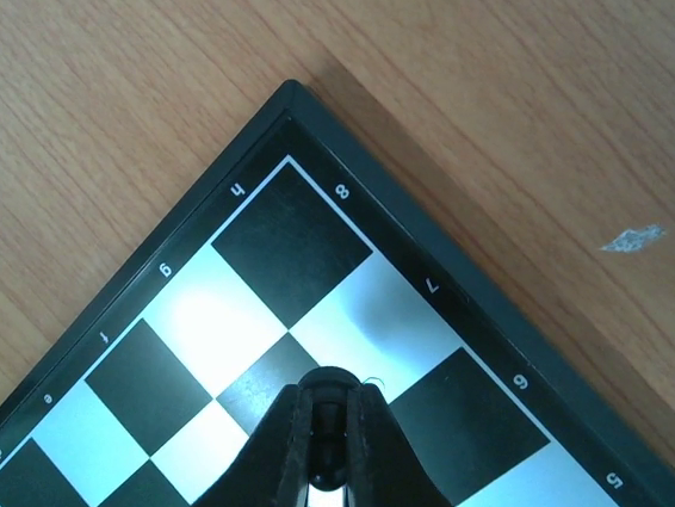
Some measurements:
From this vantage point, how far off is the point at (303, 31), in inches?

5.1 inches

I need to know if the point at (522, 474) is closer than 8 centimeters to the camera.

No

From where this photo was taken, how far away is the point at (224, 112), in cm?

13.7 centimeters

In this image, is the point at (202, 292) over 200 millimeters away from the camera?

No

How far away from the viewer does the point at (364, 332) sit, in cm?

12.0 centimeters

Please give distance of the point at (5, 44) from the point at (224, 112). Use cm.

8.3 centimeters

